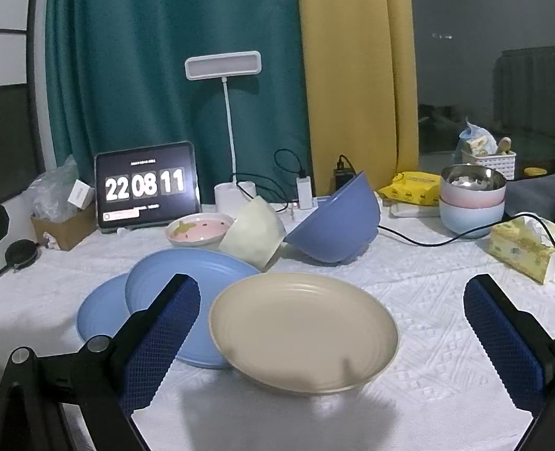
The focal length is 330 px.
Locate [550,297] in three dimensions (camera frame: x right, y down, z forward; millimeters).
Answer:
(322, 104, 284)

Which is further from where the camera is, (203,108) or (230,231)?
(203,108)

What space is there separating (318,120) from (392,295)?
394 millimetres

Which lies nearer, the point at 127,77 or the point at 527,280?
the point at 527,280

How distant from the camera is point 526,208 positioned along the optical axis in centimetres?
43.0

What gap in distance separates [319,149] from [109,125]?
1.686 feet

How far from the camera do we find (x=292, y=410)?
0.25 meters

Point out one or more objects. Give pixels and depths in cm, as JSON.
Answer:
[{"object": "beige plate", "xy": [303, 333], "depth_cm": 33.5}, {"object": "bowls", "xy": [335, 224], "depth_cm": 40.7}, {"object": "white-clothed table", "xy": [440, 312], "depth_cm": 33.3}]

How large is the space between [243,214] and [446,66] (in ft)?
2.51

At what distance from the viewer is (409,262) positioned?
0.45 m

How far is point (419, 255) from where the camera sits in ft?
1.50

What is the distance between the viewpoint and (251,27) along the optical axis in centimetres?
58.7

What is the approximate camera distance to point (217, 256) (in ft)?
1.41

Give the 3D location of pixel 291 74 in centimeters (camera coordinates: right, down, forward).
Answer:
(2.2, -31.6, 63.2)

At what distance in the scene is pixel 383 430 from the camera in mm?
216

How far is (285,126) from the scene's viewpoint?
678 mm

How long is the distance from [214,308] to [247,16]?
1.884 feet
